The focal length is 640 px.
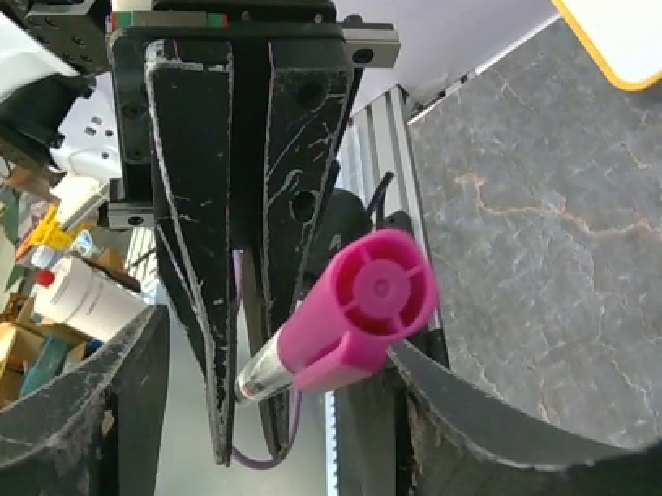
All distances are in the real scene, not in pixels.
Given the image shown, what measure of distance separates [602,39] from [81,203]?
1113 mm

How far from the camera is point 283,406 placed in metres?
0.19

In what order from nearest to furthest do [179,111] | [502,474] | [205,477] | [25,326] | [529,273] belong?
[502,474] → [179,111] → [529,273] → [205,477] → [25,326]

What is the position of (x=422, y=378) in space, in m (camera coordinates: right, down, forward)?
(0.015, 0.021, 0.107)

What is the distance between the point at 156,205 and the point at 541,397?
349 mm

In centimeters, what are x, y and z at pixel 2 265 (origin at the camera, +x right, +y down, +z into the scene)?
(-204.6, 10.7, 376.3)

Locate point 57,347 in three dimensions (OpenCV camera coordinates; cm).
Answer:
(-112.8, 41.3, 252.3)

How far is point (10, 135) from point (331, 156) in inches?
15.36

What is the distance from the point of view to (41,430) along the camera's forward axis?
8.0cm

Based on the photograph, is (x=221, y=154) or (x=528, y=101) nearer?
(x=221, y=154)

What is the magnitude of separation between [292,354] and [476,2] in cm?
70.4

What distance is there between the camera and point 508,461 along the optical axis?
7.2cm

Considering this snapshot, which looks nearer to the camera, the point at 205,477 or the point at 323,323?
the point at 323,323

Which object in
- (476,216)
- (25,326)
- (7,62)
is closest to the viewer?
(7,62)

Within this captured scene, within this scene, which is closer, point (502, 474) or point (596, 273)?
point (502, 474)

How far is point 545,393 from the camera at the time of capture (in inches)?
17.93

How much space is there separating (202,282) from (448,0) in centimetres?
62.8

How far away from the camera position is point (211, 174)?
0.17 m

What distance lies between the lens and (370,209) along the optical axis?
0.67 meters

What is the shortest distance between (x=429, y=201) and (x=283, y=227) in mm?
475

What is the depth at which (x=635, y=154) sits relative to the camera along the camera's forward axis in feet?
1.66

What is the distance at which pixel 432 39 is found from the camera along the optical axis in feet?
2.45

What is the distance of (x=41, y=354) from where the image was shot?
249.9 centimetres
